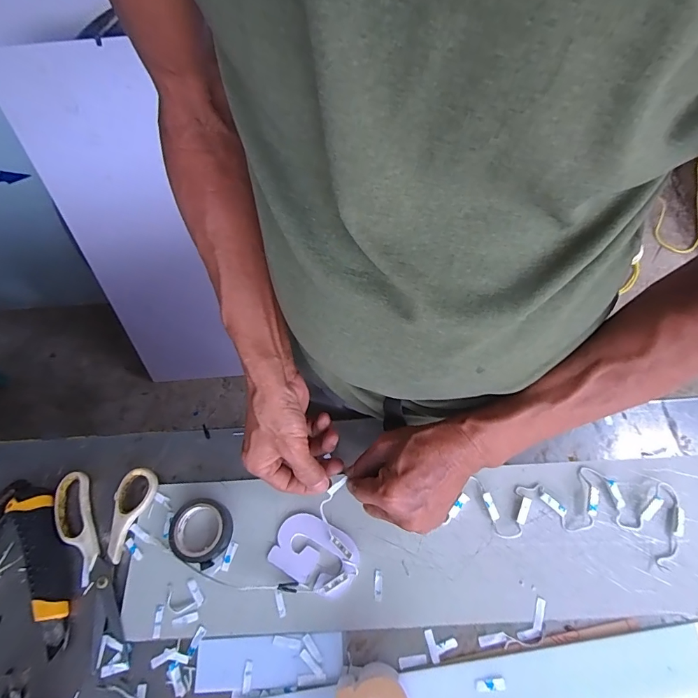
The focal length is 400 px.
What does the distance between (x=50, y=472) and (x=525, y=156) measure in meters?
0.546

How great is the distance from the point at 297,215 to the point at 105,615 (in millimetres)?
417

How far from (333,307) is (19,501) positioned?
0.411 metres

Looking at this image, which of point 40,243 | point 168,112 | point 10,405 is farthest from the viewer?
point 40,243

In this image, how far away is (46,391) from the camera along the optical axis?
4.348ft

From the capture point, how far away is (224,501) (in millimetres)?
430

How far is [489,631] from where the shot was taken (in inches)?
14.49

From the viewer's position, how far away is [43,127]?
80.0 centimetres

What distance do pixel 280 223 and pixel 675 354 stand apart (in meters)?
0.285

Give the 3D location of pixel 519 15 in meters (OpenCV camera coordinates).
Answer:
(0.059, -0.117, 0.141)

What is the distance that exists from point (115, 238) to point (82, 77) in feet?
1.123

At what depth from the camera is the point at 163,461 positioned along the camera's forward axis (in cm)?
45.5

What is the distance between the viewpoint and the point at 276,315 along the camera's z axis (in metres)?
0.379

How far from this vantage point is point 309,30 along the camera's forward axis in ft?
0.527

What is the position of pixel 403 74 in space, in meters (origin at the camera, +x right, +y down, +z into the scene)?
(0.023, -0.116, 0.170)

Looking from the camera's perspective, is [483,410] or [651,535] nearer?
[483,410]

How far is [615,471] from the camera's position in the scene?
422 mm

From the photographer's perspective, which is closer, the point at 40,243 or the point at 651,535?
the point at 651,535

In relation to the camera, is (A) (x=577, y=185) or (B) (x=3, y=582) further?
(B) (x=3, y=582)

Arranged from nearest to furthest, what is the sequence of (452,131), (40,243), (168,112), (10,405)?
(452,131), (168,112), (10,405), (40,243)

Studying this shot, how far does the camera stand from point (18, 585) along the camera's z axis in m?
0.404

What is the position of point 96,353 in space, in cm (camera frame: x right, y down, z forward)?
(-86.1, 1.5, 137.7)

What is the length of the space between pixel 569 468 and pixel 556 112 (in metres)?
0.372
